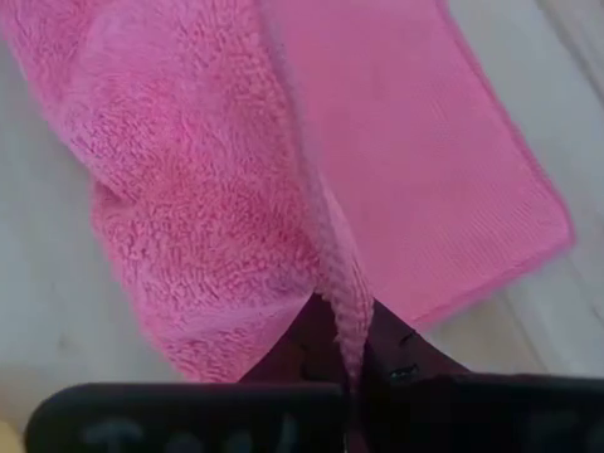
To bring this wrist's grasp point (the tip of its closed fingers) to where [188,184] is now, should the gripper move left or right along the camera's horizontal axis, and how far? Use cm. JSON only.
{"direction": "left", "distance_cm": 5.1}

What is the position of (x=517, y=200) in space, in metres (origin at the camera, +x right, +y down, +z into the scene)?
(0.090, -0.011, 0.172)

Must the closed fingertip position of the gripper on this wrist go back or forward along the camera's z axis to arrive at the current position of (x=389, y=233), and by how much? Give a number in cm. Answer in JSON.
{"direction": "forward", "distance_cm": 5.9}

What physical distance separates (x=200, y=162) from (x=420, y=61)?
10.5 cm

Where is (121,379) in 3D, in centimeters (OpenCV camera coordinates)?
(-7.3, 6.1, 16.1)

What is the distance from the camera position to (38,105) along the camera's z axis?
17.6 centimetres

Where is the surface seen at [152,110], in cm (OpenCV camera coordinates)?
(-5.9, -4.6, 16.0)

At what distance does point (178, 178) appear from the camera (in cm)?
15.6

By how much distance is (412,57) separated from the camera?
7.06 inches

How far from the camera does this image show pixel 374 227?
0.168 metres

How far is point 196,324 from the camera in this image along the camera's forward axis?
0.482 feet

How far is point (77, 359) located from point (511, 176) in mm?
194

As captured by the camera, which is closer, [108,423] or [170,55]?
[108,423]

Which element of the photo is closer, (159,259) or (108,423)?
(108,423)

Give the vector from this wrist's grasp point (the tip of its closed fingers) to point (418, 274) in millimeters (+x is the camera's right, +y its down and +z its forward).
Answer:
(39, 0, 57)

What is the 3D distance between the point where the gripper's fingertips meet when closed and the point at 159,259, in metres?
0.075

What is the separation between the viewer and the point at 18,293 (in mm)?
165

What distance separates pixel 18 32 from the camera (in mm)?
172

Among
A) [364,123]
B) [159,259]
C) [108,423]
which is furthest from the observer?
[364,123]

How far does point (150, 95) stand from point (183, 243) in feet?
0.203

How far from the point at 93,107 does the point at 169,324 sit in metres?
0.092

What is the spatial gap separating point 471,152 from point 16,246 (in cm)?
19.6

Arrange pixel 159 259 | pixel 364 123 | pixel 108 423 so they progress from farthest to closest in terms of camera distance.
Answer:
pixel 364 123 > pixel 159 259 > pixel 108 423

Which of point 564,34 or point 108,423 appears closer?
point 108,423

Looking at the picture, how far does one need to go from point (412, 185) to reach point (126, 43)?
0.131 m

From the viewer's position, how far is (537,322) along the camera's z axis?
0.543ft

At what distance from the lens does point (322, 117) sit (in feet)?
0.570
